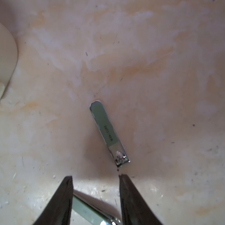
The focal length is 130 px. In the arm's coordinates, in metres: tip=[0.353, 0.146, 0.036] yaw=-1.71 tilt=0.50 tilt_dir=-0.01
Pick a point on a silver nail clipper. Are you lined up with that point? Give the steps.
Silver nail clipper: at (92, 216)
Going straight down, the gripper lands at: (96, 173)
Error right in the picture ~ -0.004 m
Error up in the picture ~ -0.039 m
Picture right, in the arm's axes = (cos(yaw), sin(yaw)) = (cos(-1.71), sin(-1.71)) = (-0.139, -0.990)
Picture up, in the arm's axes = (-sin(yaw), cos(yaw)) = (0.990, -0.139)
Move = error right * picture right + error up * picture up = -0.004 * (-0.139, -0.990) + (-0.039) * (0.990, -0.139) = (-0.038, 0.009) m
Target = tip + move = (0.353, 0.146) + (-0.038, 0.009) = (0.315, 0.155) m
Length of the move = sqrt((-0.038)**2 + 0.009**2) = 0.039 m
Lined up (within 0.02 m)? 0.039 >= 0.02, so no
